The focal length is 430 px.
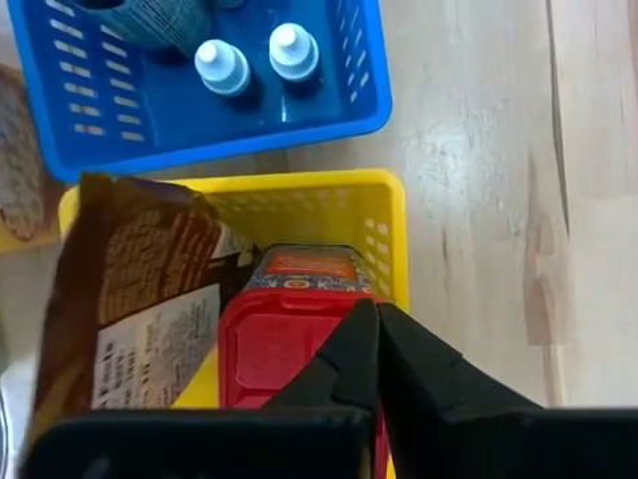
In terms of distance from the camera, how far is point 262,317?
0.11m

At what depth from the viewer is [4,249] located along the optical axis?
0.16 meters

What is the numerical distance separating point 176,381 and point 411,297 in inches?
4.29

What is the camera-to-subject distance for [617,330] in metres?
0.19

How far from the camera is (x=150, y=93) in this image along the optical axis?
189 millimetres

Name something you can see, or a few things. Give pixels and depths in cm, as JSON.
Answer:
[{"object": "brown packet", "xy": [134, 293], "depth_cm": 9.8}, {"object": "blue basket", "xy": [214, 127], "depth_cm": 19.0}, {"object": "red carton", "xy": [286, 351], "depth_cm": 10.6}]

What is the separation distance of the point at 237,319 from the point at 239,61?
94 mm

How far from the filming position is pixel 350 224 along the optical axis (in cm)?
16.1

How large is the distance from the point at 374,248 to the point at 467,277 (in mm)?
62

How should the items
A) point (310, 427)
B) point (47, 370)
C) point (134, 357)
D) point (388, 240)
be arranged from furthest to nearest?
point (388, 240), point (134, 357), point (47, 370), point (310, 427)

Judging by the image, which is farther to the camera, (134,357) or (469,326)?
(469,326)

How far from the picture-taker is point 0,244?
159 mm

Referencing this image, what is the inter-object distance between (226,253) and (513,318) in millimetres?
132

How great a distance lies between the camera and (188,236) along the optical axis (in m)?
0.12

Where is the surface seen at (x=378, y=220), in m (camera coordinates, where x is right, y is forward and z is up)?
(0.020, 0.143, 0.006)

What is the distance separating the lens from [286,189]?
0.450ft

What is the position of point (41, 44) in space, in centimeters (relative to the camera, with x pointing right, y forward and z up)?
(-8.7, 13.9, 6.2)
